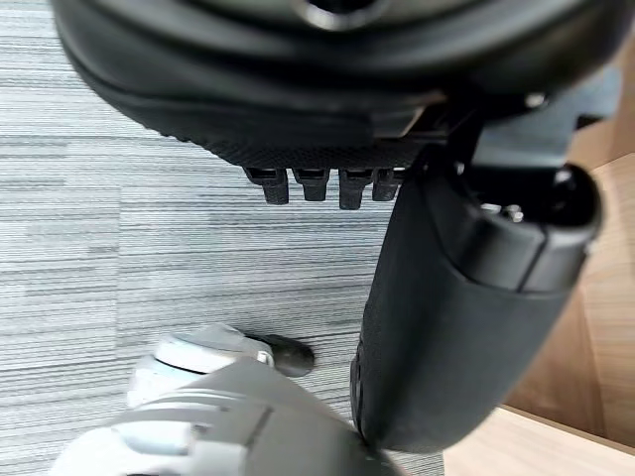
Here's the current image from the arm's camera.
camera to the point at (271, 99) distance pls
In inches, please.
1.7 in
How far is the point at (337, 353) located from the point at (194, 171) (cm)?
46.7 cm
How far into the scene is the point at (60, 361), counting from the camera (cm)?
48.7 cm
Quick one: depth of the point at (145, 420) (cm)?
8.8 cm
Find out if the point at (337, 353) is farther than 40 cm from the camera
Yes
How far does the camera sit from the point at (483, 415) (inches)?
2.4 in
